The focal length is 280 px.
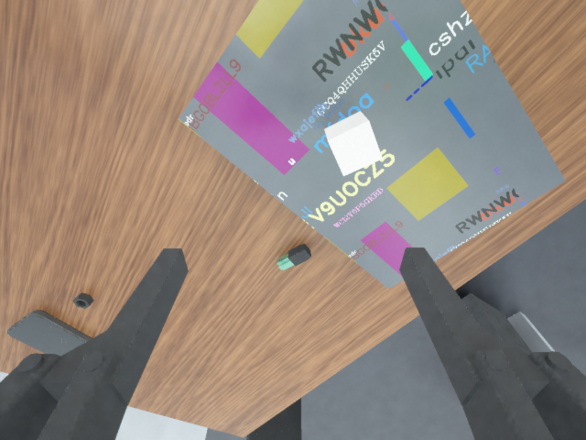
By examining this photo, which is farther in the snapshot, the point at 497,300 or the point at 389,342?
the point at 389,342

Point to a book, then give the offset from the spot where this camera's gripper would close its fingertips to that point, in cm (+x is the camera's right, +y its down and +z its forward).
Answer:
(412, 108), offset (7.9, -8.9, 7.2)

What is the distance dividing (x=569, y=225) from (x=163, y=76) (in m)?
1.812

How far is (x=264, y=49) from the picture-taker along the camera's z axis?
0.541 feet

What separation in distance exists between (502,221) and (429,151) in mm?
128

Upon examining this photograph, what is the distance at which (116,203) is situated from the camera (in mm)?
256

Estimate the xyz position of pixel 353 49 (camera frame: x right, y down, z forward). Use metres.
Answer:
(0.036, -0.101, 0.165)

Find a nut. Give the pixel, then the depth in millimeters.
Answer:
[83,301], 317 millimeters

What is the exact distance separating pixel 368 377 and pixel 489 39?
235.8cm

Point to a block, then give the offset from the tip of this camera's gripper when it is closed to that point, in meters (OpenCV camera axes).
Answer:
(352,143), offset (0.036, -0.063, 0.059)

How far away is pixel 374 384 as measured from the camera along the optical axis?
2150mm

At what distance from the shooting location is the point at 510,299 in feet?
5.272

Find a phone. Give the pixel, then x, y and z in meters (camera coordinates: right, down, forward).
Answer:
(47, 334), at (-0.315, 0.146, 0.353)

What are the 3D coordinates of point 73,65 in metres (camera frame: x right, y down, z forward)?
(-0.155, -0.109, 0.195)

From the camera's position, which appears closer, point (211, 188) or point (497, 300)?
point (211, 188)

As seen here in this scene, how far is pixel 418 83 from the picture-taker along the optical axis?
17.4cm

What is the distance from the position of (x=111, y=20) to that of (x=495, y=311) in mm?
2045

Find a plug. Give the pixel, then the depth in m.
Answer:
(294,257), 0.272 m

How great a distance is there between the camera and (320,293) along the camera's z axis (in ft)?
1.043

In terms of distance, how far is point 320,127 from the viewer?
19.0cm

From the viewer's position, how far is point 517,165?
20.3 cm

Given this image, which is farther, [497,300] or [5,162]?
[497,300]
